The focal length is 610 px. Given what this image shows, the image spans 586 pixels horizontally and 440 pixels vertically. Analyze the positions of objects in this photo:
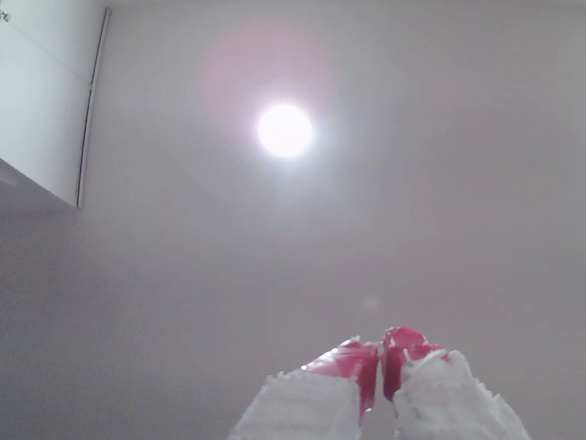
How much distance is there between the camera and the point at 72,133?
101.4cm

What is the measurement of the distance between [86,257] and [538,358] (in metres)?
0.840

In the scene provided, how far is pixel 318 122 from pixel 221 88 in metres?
0.196

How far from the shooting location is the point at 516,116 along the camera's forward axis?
101.3 centimetres

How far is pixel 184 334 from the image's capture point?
1.035 m

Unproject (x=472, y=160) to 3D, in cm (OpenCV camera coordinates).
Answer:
(31.0, -10.4, 101.2)

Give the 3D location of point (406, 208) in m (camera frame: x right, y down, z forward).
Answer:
(0.192, -0.020, 1.015)

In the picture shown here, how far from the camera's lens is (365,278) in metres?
1.007

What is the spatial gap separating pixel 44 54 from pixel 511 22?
84.7cm

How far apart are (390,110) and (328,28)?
203mm

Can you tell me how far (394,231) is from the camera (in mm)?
1013

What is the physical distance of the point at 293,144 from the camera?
1060 millimetres

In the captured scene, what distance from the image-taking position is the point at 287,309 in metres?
1.017

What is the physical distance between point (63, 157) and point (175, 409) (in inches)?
19.22

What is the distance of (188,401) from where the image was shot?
39.96 inches

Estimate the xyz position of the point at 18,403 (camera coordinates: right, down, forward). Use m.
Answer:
(-0.571, 0.372, 1.061)

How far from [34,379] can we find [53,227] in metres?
0.310

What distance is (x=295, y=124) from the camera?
1.065 metres
